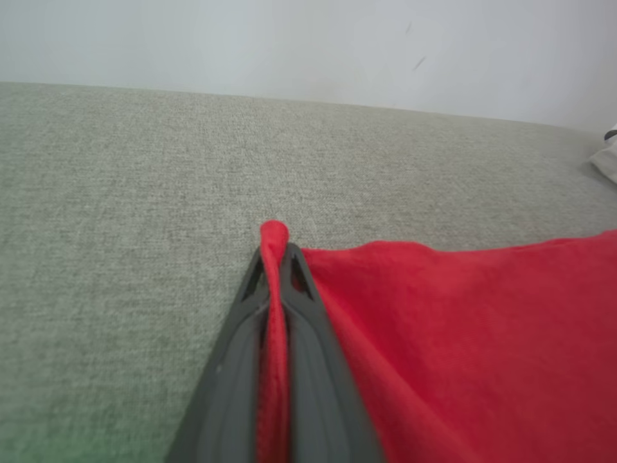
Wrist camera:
pixel 4,125 camera distance: 4.8 inches
foreground pick, pixel 527,305 vs pixel 169,282: pixel 169,282
camera range to pixel 93,306: 2.9 inches
pixel 369,276 depth estimate: 4.2 inches
estimated depth of pixel 272,24: 12.7 inches
lens-to-pixel 35,140 distance: 4.7 inches
